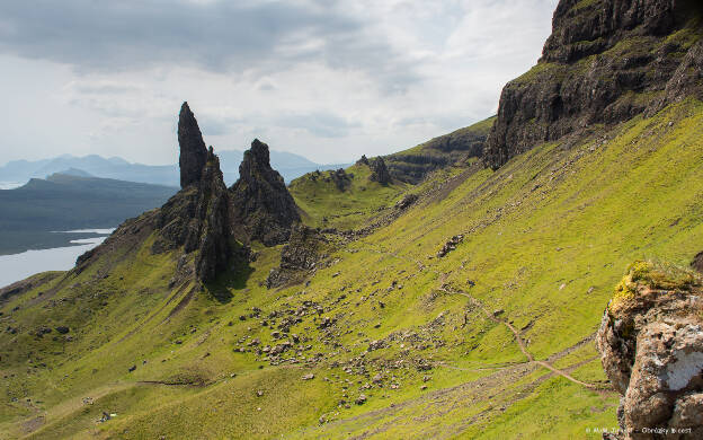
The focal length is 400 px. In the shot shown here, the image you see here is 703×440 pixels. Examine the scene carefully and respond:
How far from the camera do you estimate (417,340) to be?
78062 mm

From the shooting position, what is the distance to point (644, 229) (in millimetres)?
66438

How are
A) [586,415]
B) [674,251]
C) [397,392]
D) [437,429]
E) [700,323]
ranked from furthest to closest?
1. [397,392]
2. [674,251]
3. [437,429]
4. [586,415]
5. [700,323]

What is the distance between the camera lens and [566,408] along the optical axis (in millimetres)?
35906

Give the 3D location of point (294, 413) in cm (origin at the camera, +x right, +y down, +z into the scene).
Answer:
(-1042, 3539, 7331)

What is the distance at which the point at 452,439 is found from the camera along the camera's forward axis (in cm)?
3994

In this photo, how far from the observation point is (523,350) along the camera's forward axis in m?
57.5

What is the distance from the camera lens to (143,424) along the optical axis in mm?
79375

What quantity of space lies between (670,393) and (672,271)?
226 inches

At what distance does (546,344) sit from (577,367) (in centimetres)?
1187

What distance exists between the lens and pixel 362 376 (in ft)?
251

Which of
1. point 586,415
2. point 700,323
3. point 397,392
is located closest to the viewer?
point 700,323

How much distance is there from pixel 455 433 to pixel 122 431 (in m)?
69.8

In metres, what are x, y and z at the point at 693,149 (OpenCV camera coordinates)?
(67.49, -13.90, 79.00)

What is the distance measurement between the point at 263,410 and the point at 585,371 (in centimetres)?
5931

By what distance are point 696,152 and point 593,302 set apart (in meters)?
46.4

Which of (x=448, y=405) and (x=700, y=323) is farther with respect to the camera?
(x=448, y=405)

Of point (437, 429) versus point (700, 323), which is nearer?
point (700, 323)

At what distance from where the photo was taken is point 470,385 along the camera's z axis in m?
54.6

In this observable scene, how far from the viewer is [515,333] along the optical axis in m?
62.4

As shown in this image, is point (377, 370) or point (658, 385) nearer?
point (658, 385)

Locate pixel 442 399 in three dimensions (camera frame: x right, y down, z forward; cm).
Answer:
(1216, 2410, 5369)

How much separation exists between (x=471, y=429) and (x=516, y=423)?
4.54m
